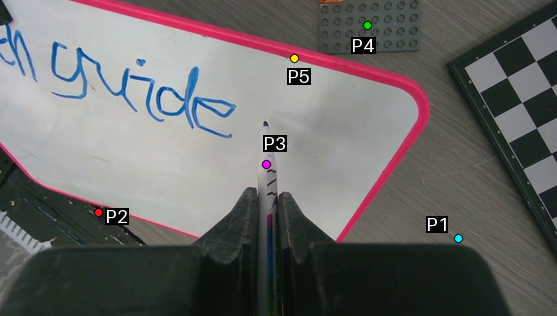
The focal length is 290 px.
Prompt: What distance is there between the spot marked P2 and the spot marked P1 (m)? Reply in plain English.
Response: Best guess: 0.521 m.

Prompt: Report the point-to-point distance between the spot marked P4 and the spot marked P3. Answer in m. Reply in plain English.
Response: 0.306 m or so.

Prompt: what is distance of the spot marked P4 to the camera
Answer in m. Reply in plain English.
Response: Approximately 0.367 m.

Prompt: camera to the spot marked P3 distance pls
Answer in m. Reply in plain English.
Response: The depth is 0.153 m.

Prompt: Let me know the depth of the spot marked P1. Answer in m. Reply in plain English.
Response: Somewhere near 0.381 m.

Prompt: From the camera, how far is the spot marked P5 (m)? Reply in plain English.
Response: It's about 0.156 m away.

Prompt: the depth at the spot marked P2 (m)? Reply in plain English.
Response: Looks like 0.430 m.

